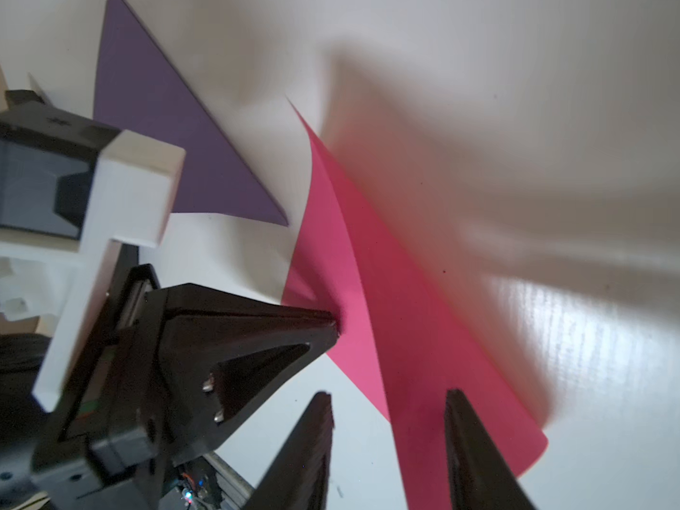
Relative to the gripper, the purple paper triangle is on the left.
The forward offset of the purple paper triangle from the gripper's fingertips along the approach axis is 16.6 centimetres.
